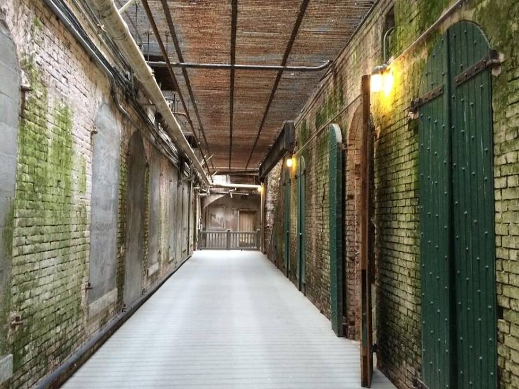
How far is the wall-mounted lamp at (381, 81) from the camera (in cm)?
387.9
